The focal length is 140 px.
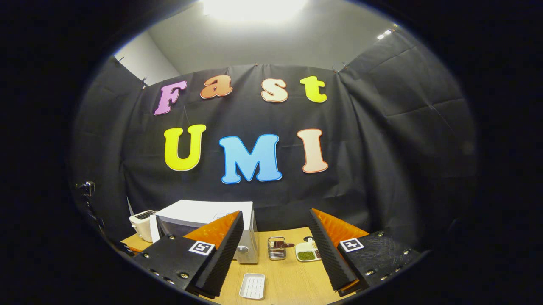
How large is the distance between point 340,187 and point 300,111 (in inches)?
23.96

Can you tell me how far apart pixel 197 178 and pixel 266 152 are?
17.06 inches

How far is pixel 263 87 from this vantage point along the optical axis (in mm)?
799

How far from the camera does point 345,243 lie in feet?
0.21

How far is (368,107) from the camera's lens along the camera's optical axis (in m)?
0.69

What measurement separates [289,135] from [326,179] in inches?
14.79

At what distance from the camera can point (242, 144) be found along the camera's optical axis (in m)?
0.74

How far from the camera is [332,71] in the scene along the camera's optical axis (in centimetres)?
90.6

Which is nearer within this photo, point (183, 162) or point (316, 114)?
point (183, 162)

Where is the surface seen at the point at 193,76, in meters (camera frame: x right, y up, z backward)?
(-0.597, 0.674, -0.723)

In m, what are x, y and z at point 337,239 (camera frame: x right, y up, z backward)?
(0.051, -0.074, -0.077)

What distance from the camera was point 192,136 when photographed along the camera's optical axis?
68.7 cm

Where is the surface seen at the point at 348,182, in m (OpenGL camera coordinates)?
(0.487, -0.202, -0.764)

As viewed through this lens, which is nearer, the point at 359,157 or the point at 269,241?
the point at 269,241

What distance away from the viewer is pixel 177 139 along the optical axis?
0.67m

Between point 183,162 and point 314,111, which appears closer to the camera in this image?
point 183,162

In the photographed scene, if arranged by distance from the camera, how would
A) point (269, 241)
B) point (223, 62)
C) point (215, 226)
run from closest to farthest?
point (215, 226) < point (269, 241) < point (223, 62)

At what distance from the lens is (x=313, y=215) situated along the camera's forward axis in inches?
5.07

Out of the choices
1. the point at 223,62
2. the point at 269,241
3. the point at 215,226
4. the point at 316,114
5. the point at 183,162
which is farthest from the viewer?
the point at 223,62

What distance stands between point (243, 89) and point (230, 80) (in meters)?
0.14

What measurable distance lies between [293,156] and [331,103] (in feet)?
1.76

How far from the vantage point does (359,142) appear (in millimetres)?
776

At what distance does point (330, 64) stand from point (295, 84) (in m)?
0.66
